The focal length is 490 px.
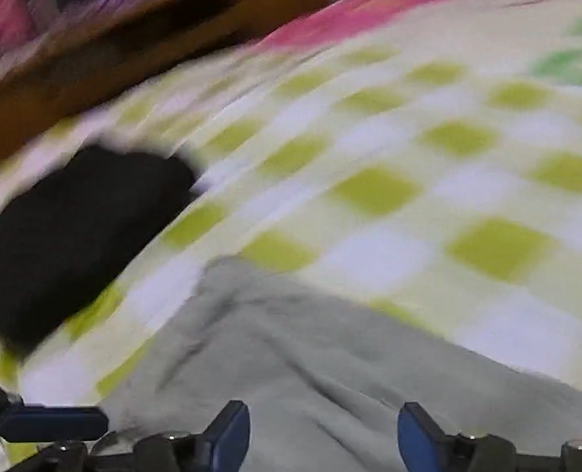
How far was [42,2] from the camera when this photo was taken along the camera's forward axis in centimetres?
130.0

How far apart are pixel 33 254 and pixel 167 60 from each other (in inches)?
42.39

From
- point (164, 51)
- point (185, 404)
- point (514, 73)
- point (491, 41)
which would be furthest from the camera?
point (164, 51)

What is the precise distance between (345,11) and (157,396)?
987 millimetres

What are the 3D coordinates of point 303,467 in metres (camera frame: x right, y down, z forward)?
(0.004, 0.094, 0.186)

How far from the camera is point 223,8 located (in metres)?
1.421

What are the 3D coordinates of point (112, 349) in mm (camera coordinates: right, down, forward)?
(-125, 76, 323)

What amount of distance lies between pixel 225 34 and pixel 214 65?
58.2 cm

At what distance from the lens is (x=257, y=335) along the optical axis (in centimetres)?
24.7

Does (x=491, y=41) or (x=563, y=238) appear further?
(x=491, y=41)

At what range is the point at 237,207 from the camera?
412 mm

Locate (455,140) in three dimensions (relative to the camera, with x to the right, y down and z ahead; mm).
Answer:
(143, -87, 416)

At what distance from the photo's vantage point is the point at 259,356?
0.782ft

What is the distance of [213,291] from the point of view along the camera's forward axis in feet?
0.918

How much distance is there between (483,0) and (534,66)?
1.400ft

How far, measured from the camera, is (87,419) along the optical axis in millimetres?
202

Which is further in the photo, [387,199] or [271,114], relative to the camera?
[271,114]

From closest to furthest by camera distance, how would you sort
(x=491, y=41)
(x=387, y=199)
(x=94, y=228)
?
(x=387, y=199) → (x=94, y=228) → (x=491, y=41)

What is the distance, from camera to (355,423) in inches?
7.63

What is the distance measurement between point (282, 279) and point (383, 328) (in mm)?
69

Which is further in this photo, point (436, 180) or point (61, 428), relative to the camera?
point (436, 180)

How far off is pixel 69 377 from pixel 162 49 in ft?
3.939

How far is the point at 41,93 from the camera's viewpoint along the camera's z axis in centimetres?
117.6
